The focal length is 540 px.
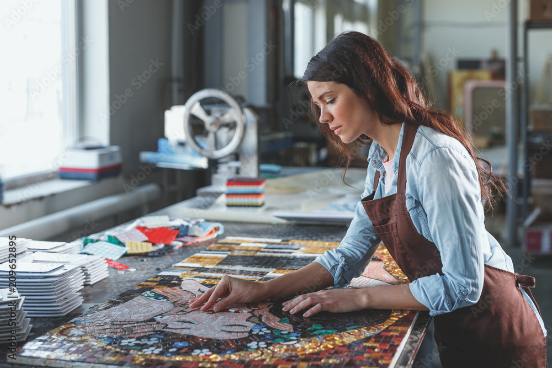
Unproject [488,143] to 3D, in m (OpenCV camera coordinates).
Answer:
(3.09, -0.58, 7.83)

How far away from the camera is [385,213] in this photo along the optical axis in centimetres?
128

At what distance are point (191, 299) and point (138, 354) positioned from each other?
0.32 m

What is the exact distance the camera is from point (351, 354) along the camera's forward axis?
102 centimetres

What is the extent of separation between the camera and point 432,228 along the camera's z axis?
112cm

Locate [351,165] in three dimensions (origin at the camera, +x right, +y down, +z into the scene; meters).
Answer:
(0.85, -0.20, 6.02)

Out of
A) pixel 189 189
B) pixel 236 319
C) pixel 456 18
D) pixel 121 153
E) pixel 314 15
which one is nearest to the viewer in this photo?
pixel 236 319

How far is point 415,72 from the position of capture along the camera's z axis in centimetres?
713

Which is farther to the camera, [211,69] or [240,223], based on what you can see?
[211,69]

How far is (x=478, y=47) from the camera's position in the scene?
9.05m

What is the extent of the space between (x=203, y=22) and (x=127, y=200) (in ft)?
6.21

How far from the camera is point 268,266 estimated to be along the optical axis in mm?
1623

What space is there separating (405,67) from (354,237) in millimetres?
464

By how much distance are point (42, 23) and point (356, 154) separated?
2262 millimetres

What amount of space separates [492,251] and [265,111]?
12.1 ft

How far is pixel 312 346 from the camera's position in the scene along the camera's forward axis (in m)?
1.06

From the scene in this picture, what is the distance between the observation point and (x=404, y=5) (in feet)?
31.2

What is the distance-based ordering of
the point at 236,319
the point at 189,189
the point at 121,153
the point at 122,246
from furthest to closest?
1. the point at 189,189
2. the point at 121,153
3. the point at 122,246
4. the point at 236,319

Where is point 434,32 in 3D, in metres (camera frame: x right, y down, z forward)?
(2.71, -2.61, 9.26)

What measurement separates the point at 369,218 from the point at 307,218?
2.73 feet

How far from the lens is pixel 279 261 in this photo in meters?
1.68

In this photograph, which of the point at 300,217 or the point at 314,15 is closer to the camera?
the point at 300,217

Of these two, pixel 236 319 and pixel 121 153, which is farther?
pixel 121 153
